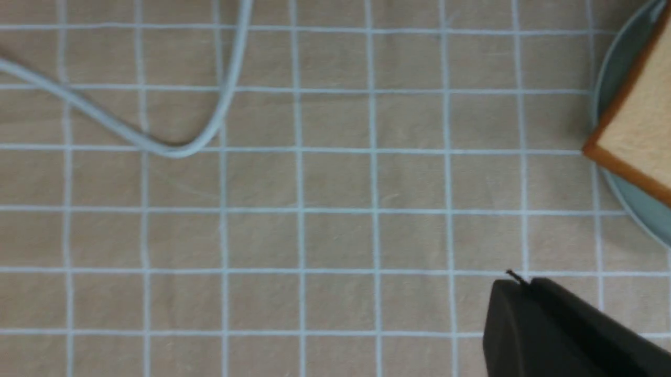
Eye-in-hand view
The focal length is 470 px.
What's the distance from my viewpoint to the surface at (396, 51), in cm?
30.9 centimetres

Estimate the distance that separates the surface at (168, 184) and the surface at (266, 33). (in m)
0.114 metres

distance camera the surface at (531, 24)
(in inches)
12.4 inches

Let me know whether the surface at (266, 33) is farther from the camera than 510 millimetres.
No

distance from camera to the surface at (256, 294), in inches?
11.8 inches

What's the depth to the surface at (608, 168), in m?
0.302 metres

